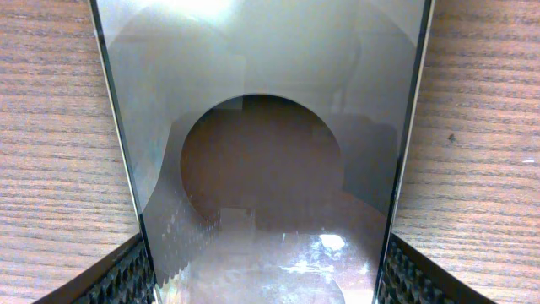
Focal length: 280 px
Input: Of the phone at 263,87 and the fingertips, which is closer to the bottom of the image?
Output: the fingertips
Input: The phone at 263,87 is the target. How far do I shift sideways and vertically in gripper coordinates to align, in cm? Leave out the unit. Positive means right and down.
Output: [-0.1, -5.5]
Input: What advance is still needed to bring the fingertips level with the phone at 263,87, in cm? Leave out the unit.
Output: 0.5
